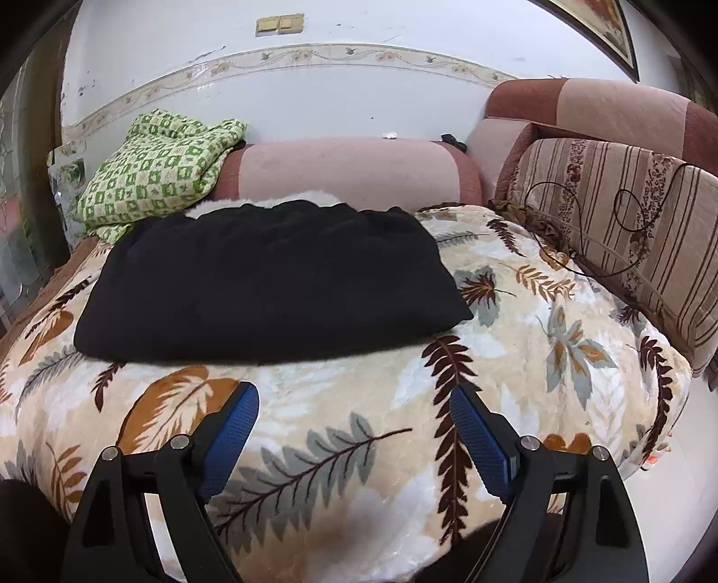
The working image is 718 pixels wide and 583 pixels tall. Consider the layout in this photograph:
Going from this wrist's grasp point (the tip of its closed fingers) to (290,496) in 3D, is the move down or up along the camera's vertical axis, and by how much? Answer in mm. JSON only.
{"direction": "down", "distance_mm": 98}

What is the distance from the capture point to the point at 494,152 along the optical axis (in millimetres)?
725

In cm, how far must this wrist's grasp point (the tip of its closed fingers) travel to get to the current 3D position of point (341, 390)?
12.1

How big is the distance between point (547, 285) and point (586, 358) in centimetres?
19.4

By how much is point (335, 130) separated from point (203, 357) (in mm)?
907

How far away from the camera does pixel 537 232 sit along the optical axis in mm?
596

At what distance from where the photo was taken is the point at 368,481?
0.173m

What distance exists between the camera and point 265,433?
20.0 centimetres

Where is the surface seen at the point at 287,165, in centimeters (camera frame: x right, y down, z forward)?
(-18.1, -38.8, 65.7)

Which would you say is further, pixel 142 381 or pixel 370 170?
pixel 370 170

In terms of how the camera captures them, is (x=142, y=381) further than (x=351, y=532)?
Yes

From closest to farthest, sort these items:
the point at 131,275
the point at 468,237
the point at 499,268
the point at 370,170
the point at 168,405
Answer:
the point at 168,405, the point at 131,275, the point at 499,268, the point at 468,237, the point at 370,170

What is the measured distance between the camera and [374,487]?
0.170 metres

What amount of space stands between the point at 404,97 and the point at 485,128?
1.052 feet

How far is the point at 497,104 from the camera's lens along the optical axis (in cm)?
72.7

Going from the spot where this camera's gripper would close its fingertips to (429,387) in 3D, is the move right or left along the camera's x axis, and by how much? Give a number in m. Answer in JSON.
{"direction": "right", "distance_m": 0.069}

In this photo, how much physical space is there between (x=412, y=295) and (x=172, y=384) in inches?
10.36

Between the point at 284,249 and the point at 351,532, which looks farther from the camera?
the point at 284,249

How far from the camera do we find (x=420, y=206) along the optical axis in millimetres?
731

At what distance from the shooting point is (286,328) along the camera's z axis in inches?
9.54

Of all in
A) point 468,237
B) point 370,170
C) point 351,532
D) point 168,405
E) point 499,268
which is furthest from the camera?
point 370,170

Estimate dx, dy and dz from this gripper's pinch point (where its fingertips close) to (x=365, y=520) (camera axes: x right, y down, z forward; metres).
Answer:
(0.006, 0.110, 0.021)

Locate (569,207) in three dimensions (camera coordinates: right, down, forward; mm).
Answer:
(537, -255, 499)

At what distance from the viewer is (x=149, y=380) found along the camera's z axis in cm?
23.0

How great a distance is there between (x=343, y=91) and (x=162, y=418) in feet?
3.415

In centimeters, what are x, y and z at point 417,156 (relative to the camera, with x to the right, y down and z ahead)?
(18.3, -44.7, 70.6)

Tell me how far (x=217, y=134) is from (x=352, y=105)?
1.568 feet
